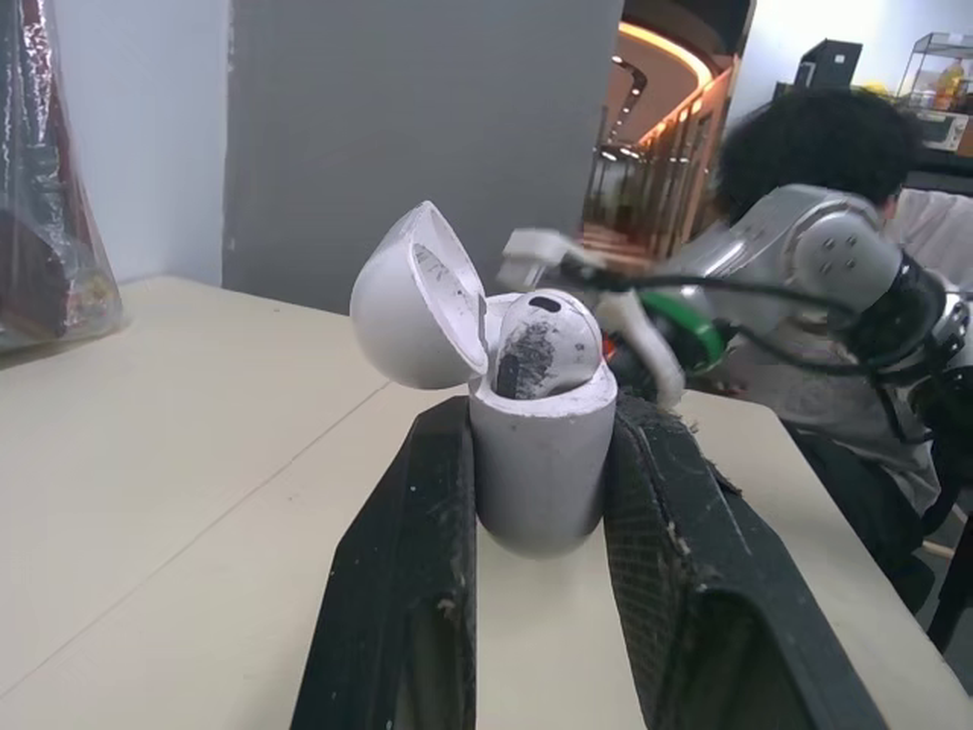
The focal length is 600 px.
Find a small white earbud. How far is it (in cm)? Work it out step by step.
Pixel: (549, 353)
Opposite edges: (499, 344), (601, 344)
Apparent size = 601 - 499 = 102 px
Physical size ≈ 1.3 cm
Distance from the camera = focal length * physical size / apparent size = 600 * 1.3 / 102 = 7.6 cm
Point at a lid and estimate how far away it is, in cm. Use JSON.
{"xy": [417, 295], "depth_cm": 7.2}
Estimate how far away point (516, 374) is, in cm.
7.7
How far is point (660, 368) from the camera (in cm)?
27.5
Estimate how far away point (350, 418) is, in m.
0.453
